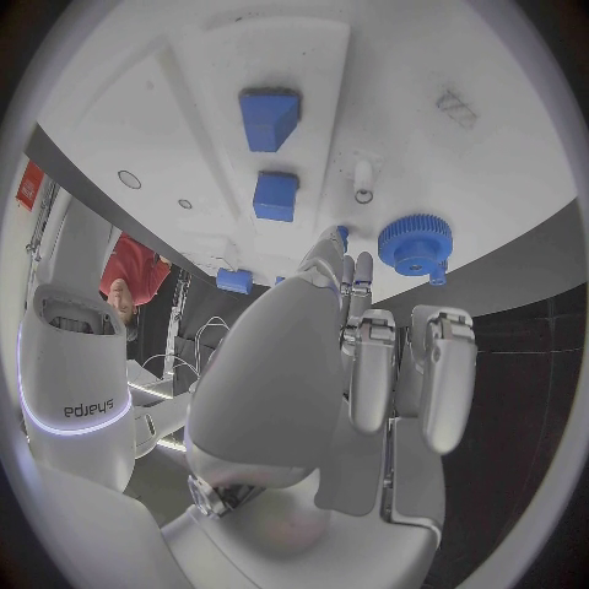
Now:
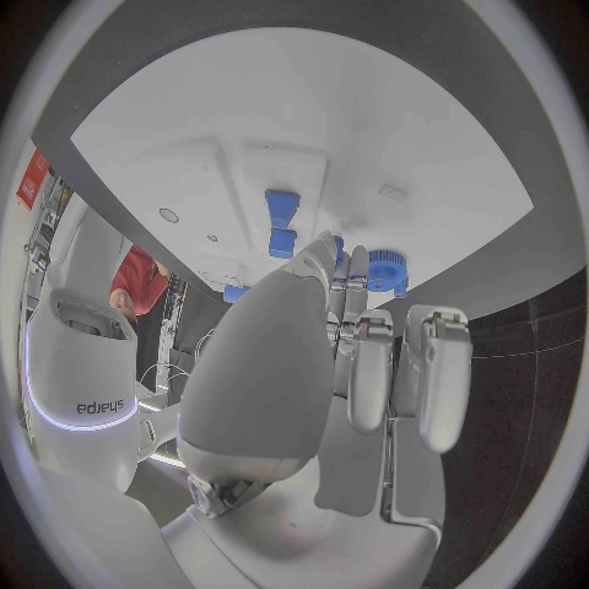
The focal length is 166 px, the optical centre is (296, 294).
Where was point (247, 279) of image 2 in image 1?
[240, 260]
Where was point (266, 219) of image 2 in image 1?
[246, 153]
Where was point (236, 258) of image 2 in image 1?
[222, 232]
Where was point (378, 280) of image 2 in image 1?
[414, 258]
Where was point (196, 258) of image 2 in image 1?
[179, 237]
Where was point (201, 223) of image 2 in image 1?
[167, 184]
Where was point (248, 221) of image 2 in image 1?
[227, 171]
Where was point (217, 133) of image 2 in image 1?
[164, 26]
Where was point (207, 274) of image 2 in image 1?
[192, 255]
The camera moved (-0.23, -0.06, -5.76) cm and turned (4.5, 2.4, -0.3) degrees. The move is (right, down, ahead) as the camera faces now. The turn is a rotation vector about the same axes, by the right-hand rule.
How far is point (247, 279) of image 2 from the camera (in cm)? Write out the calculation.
Same point in image 1: (240, 260)
Lens distortion: too large to triangulate
Depth: about 30.0 cm
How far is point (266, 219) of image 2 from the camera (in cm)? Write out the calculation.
Same point in image 1: (246, 153)
Lens distortion: too large to triangulate
Depth: about 13.5 cm
